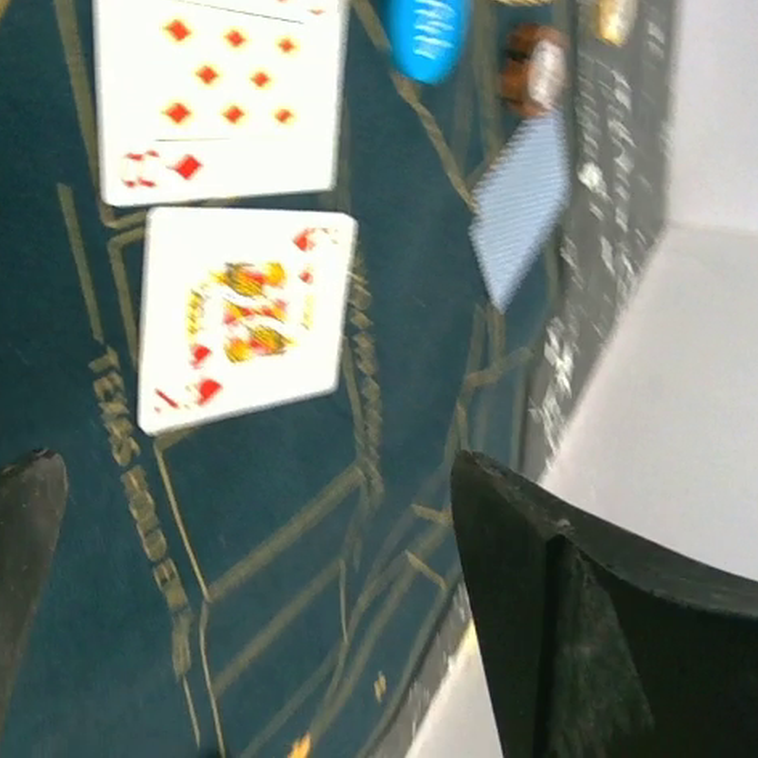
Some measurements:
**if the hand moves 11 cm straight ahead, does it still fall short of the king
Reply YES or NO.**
NO

